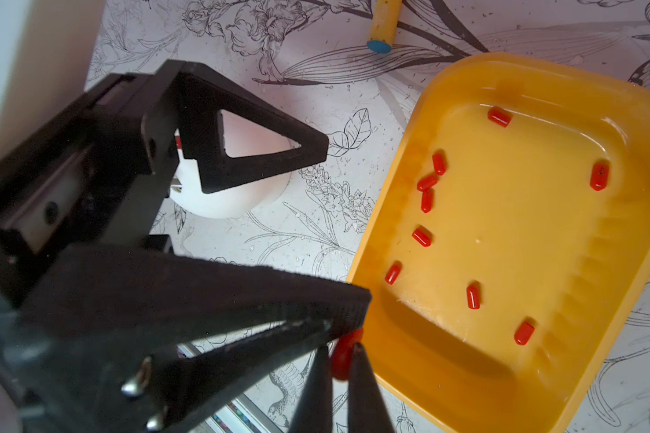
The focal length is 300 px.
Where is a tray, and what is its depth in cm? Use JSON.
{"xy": [556, 245], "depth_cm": 24.3}
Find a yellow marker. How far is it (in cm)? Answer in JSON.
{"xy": [386, 17], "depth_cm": 28.0}
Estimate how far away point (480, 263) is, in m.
0.264
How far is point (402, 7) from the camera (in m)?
0.298
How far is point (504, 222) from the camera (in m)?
0.257
